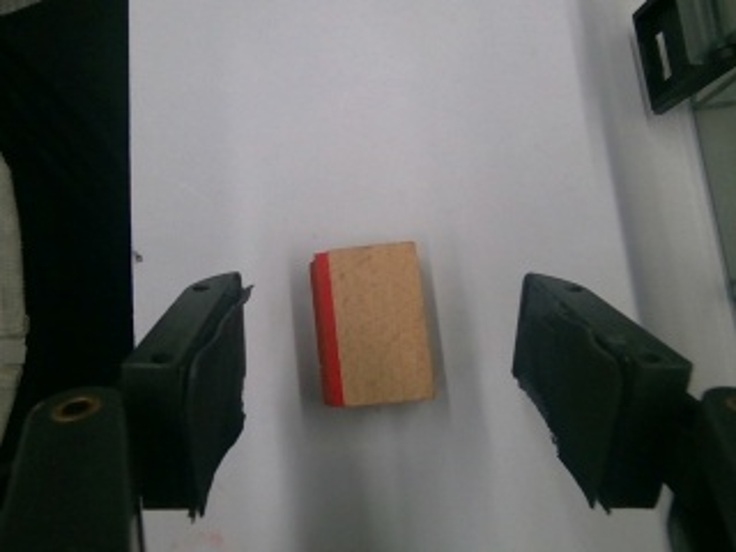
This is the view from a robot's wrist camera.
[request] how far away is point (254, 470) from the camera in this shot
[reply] around 12.4 centimeters
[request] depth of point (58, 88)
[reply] around 23.3 centimeters
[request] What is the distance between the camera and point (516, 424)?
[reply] around 12.4 centimeters
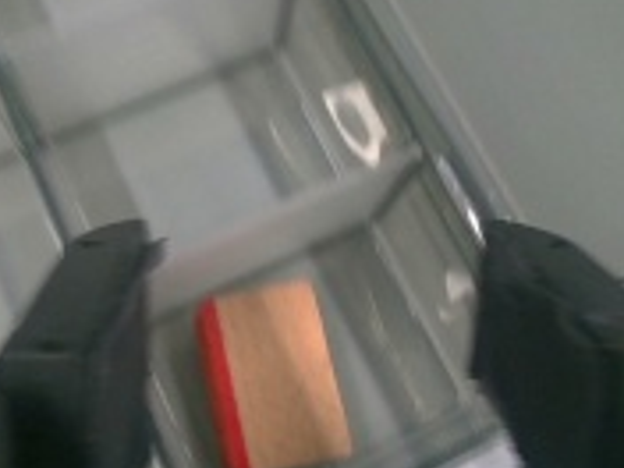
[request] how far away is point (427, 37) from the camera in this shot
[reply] around 19.2 centimeters
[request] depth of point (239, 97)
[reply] around 18.3 centimeters
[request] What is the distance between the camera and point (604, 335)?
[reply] around 7.4 centimeters
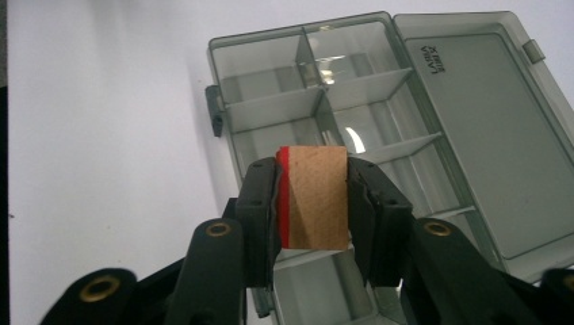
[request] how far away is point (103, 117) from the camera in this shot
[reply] around 21.0 centimeters
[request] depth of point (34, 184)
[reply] around 19.3 centimeters
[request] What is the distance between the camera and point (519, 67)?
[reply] around 25.3 centimeters
